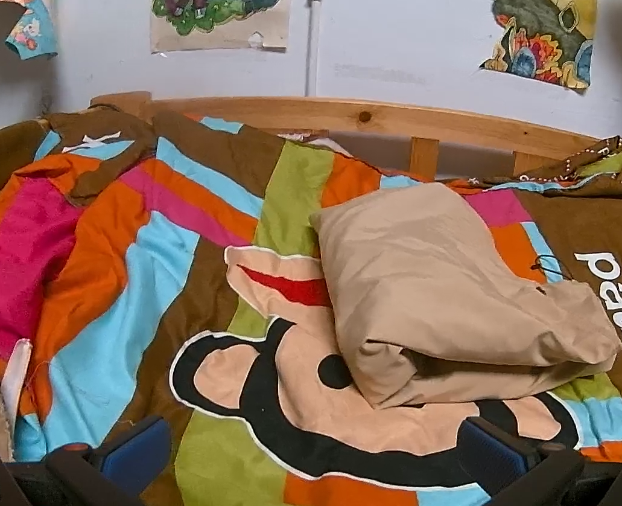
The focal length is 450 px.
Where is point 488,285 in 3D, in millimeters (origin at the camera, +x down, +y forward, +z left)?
(28, 401, -167)

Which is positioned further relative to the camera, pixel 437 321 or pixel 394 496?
pixel 437 321

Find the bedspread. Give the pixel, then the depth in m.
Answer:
(214,316), 0.408 m

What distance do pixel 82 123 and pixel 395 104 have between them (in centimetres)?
49.4

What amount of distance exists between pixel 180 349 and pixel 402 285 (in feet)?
0.64

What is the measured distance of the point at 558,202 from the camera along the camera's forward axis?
65.3 centimetres

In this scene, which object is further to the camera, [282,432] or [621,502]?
[282,432]

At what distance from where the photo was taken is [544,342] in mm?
324

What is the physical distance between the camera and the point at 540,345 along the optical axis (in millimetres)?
327

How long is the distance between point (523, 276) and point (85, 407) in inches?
19.31

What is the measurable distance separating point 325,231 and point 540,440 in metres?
0.30

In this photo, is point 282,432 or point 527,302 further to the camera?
point 527,302

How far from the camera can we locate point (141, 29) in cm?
74.4

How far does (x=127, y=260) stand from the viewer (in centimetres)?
37.1

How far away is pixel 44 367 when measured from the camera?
25.6 centimetres

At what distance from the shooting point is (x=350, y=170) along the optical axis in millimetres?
677

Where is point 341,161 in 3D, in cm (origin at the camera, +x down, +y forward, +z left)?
(-14.0, 67.8, -4.6)

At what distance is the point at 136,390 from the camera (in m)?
0.29
